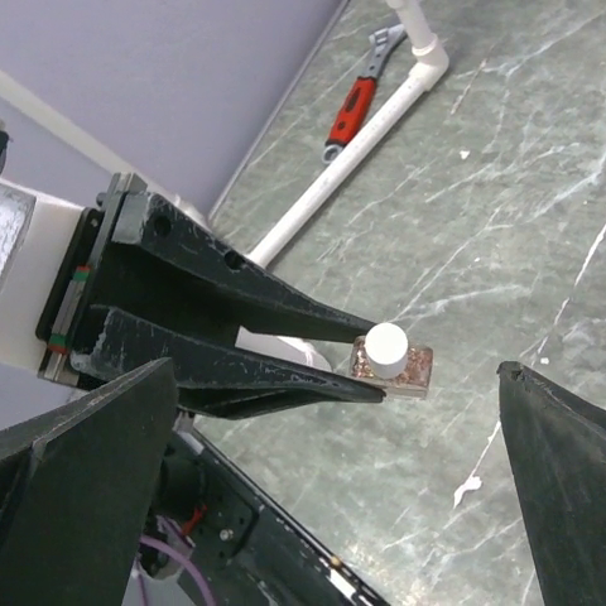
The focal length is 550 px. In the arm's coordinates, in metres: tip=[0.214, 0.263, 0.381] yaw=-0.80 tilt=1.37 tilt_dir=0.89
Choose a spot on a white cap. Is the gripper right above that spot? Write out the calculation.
White cap: at (385, 337)
Spot straight below the gripper: (581, 506)
Gap right in the image ≈ -0.010 m
Gap up in the image ≈ 0.030 m
Image right, in the arm's axes = (cos(yaw), sin(yaw)) = (cos(-0.80), sin(-0.80)) = (0.697, -0.717)
Image up, in the arm's axes = (-sin(yaw), cos(yaw)) = (0.717, 0.697)
Move = gap right × image right + gap up × image up = -0.010 × (0.697, -0.717) + 0.030 × (0.717, 0.697) = (0.015, 0.028) m
Target = tip + move = (0.214, 0.263) + (0.015, 0.028) = (0.229, 0.291) m
Distance to move = √(0.015² + 0.028²) = 0.032 m
Lined up (within 0.02 m)? 0.032 ≥ 0.02, so no
